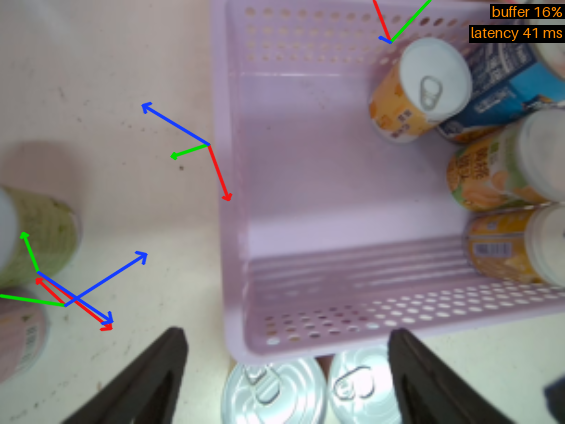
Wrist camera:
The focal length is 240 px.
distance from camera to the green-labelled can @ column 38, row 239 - 18 cm.
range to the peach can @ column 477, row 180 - 24 cm.
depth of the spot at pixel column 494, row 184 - 22 cm.
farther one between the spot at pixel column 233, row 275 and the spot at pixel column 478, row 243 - The spot at pixel column 478, row 243.
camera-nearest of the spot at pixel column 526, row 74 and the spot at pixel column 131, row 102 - The spot at pixel column 526, row 74.
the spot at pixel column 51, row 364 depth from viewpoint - 21 cm.
